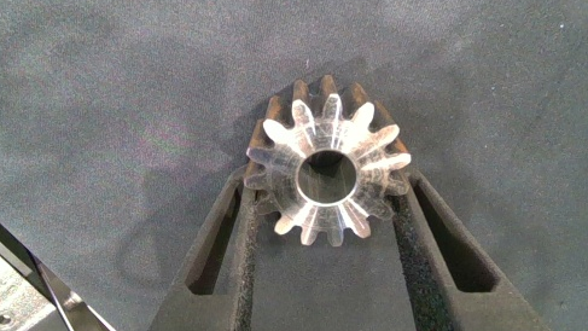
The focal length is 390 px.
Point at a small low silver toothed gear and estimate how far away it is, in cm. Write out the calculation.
Pixel: (326, 174)
Edge pixels: (265, 204), (389, 119)
Size in the image = sqrt((389 - 265)**2 + (204 - 119)**2) = 150 px
Physical size ~ 4.0 cm
Depth = focal length * physical size / size in the image = 390 * 4.0 / 150 = 10.4 cm
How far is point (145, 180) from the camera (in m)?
0.13
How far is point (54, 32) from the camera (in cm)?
10.6
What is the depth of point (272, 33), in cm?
10.4
